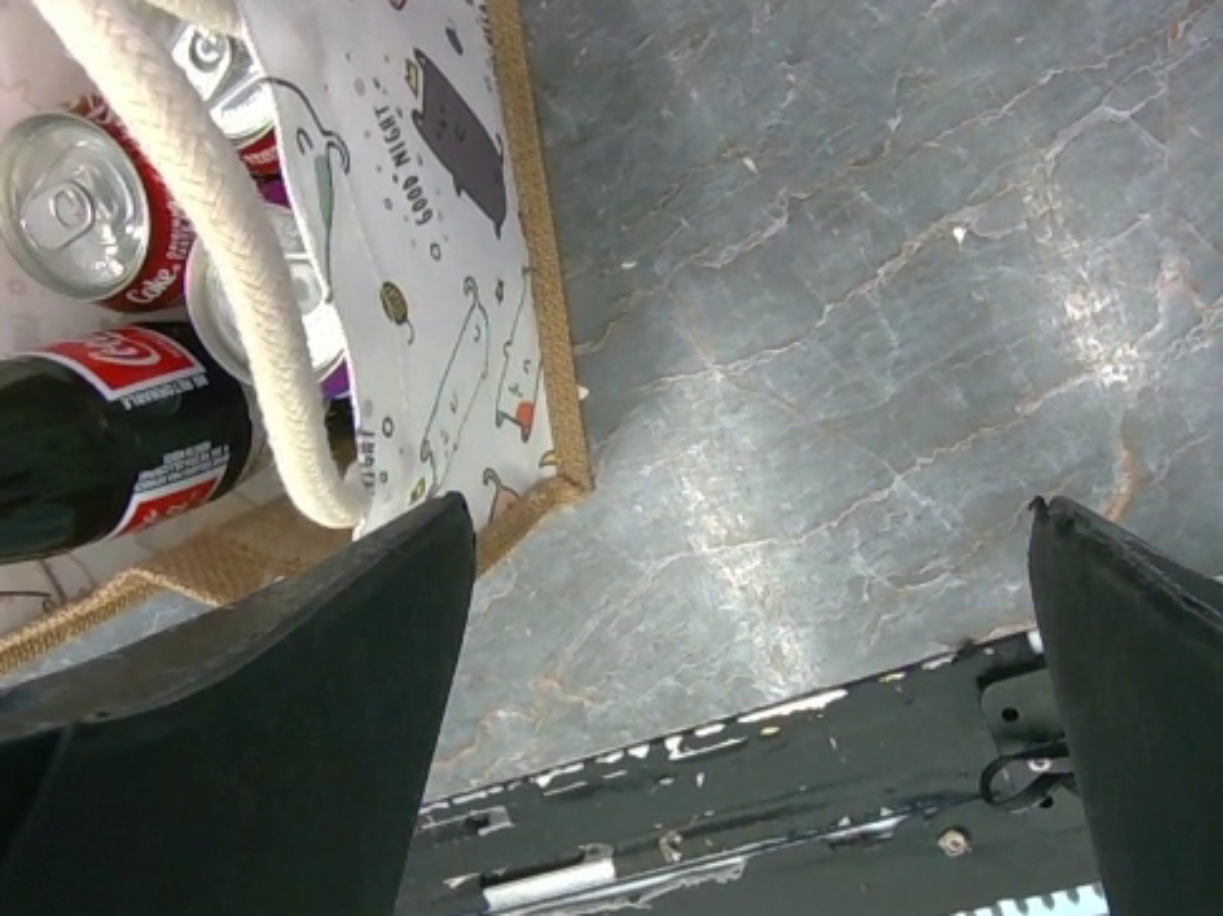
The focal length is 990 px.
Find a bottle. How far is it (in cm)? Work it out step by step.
Position in the image: (101, 434)
Endpoints: (62, 342), (118, 535)
Apparent size = √((118 − 62)² + (535 − 342)²) = 201 px
Physical size ≈ 5.5 cm
Distance from the camera = focal length × physical size / apparent size = 990 × 5.5 / 201 = 27.1 cm
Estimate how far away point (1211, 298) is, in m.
0.337
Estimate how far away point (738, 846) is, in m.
0.425
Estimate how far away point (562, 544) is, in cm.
40.7
